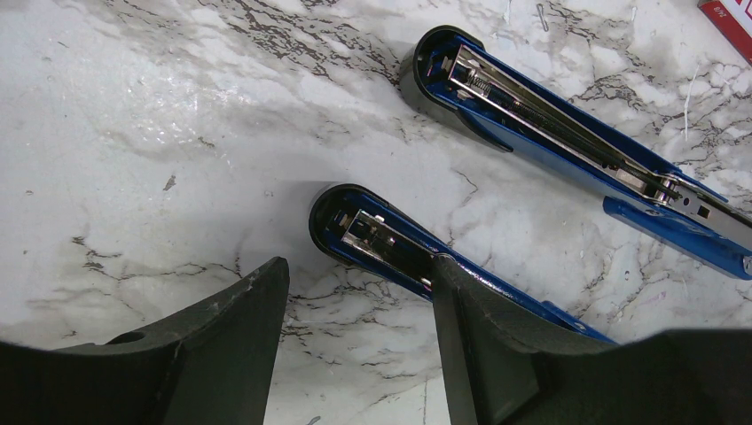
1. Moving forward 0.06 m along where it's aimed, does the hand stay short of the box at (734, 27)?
Yes.
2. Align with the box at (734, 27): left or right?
Right.
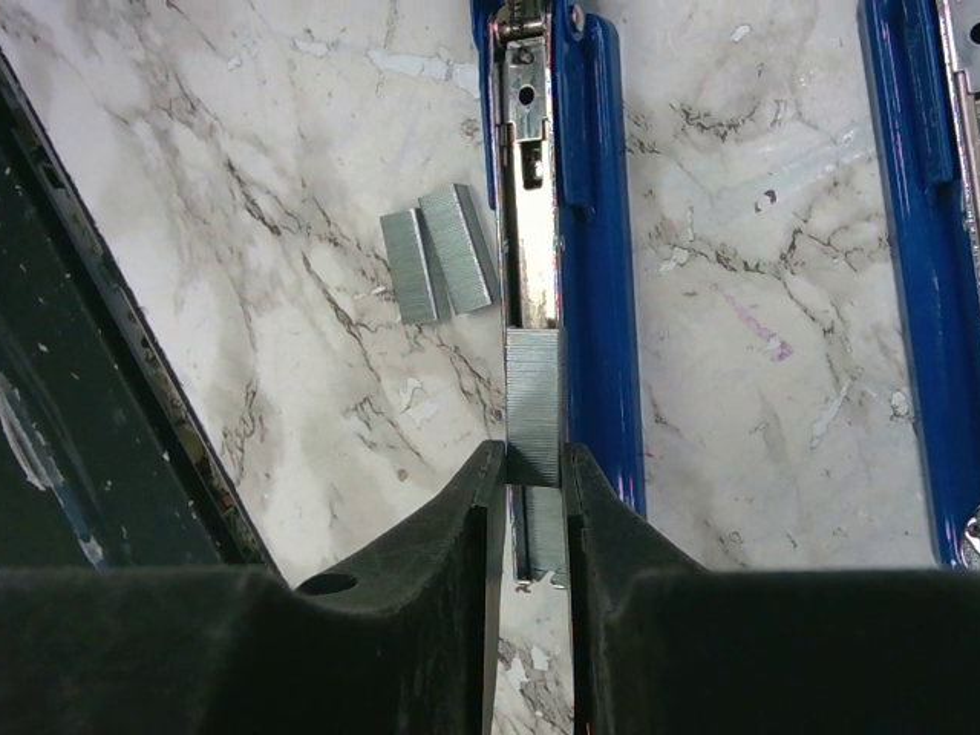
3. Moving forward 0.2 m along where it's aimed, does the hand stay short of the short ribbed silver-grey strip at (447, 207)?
No.
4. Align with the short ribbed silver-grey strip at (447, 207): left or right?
Left.
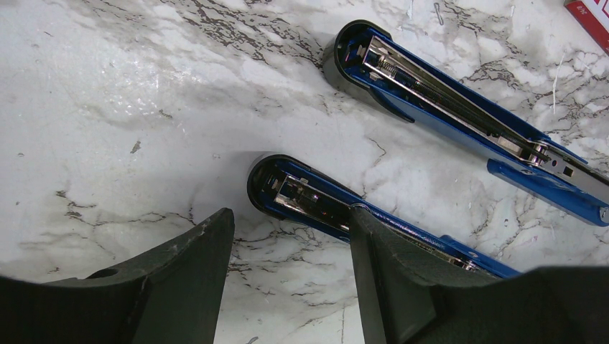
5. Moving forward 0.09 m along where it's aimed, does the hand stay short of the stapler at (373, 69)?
No.
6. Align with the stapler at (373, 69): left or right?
Right.
